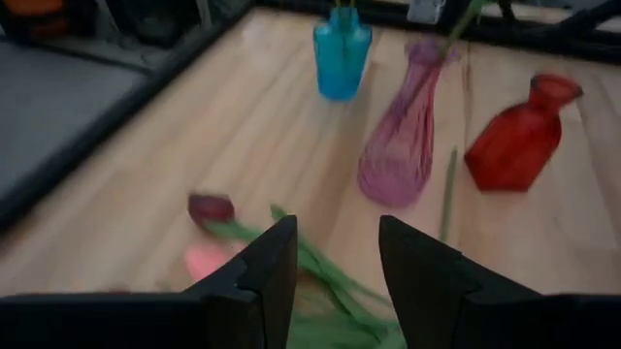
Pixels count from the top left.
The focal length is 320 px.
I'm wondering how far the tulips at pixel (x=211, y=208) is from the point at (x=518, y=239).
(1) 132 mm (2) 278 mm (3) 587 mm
(2)
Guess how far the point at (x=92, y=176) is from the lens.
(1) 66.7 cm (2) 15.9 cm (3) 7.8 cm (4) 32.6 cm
(4)
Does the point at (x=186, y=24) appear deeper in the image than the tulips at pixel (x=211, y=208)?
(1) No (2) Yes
(2)
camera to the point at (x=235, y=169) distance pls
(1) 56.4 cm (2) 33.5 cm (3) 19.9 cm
(2)
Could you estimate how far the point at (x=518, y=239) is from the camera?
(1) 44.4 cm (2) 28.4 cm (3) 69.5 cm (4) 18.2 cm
(2)
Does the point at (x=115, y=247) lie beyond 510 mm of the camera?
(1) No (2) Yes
(1)
